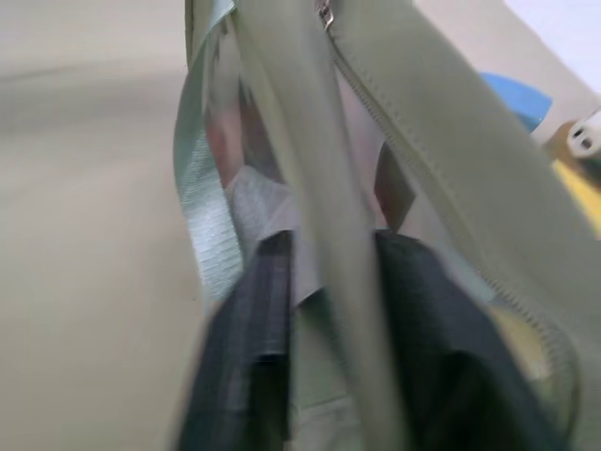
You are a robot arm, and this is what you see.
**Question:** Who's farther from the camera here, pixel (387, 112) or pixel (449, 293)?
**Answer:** pixel (387, 112)

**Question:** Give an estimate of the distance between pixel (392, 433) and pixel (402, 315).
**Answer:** 2.0 cm

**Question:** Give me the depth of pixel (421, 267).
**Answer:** 6.9 cm

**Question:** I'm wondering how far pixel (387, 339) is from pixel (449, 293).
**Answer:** 1.4 cm

